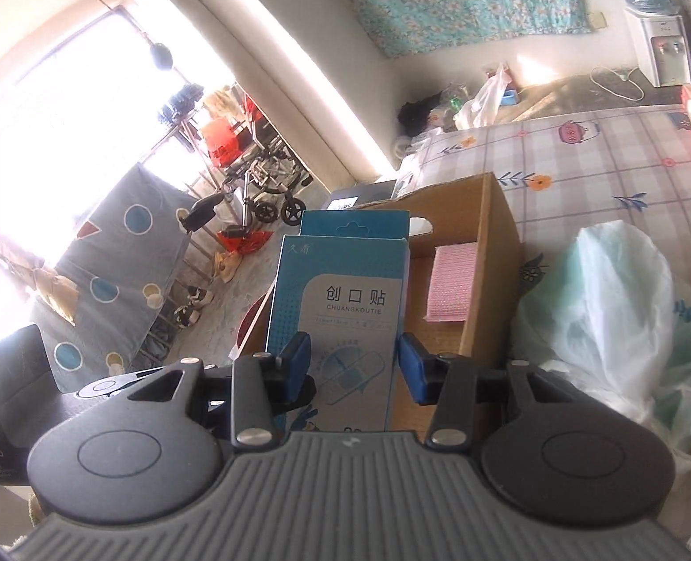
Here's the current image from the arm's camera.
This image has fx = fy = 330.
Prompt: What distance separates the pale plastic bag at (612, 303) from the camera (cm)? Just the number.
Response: 18

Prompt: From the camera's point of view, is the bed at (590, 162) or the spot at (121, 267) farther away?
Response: spot at (121, 267)

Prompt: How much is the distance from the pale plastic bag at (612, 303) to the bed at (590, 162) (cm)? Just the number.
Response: 33

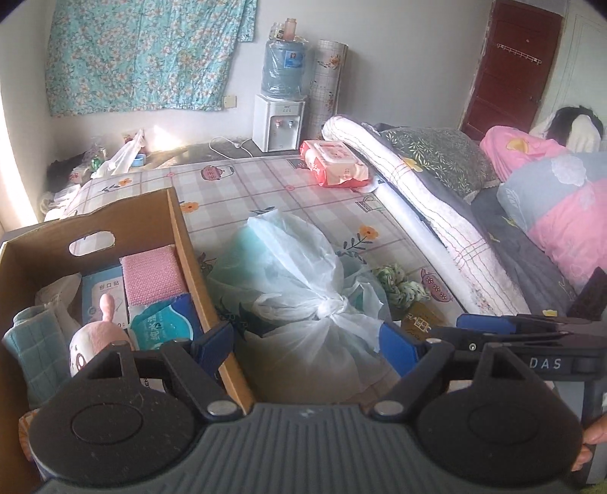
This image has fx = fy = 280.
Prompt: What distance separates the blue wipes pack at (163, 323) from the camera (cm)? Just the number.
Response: 27

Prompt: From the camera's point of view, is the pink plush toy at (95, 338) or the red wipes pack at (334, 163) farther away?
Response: red wipes pack

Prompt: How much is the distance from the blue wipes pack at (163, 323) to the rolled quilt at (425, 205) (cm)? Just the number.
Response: 49

